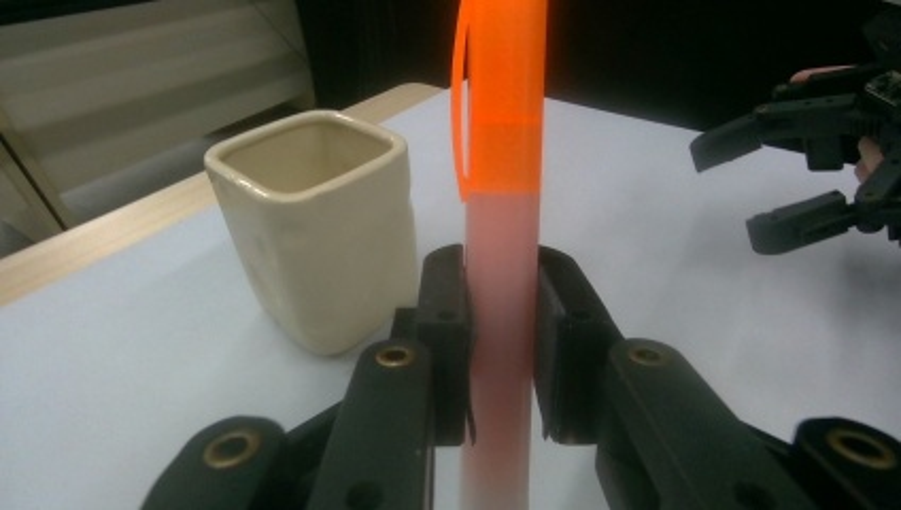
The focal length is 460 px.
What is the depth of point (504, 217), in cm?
8.1
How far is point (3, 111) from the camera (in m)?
1.11
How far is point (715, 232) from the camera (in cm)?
34.9
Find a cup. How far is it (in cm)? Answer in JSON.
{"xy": [309, 175], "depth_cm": 27.5}
